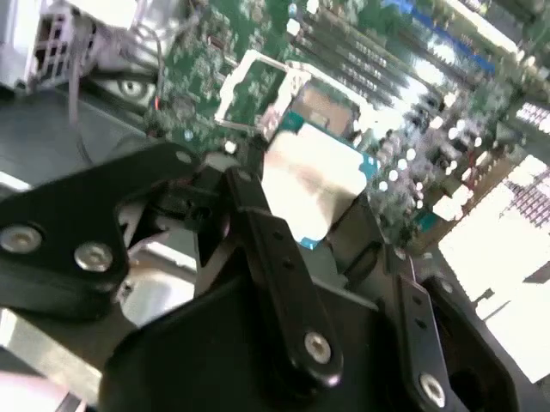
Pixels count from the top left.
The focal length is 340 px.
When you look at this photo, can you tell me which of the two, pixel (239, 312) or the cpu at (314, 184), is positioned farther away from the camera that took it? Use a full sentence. Checking pixel (239, 312) against the cpu at (314, 184), the farther from the camera turns out to be the cpu at (314, 184).
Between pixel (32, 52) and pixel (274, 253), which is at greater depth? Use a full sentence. In this photo, of pixel (32, 52) and pixel (274, 253), the more distant one is pixel (32, 52).
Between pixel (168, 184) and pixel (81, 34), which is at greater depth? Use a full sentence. Of pixel (168, 184) and pixel (81, 34), the one with the larger depth is pixel (81, 34).
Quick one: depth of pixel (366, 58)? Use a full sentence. The estimated depth of pixel (366, 58) from the camera is 11.2in.
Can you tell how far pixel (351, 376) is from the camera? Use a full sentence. In this image, the depth of pixel (351, 376) is roughly 2.7in.
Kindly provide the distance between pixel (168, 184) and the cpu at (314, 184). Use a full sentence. The distance from pixel (168, 184) to the cpu at (314, 184) is 2.6in.
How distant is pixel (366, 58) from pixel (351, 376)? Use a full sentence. The 3D distance between pixel (351, 376) and pixel (366, 58) comes to 10.8in.
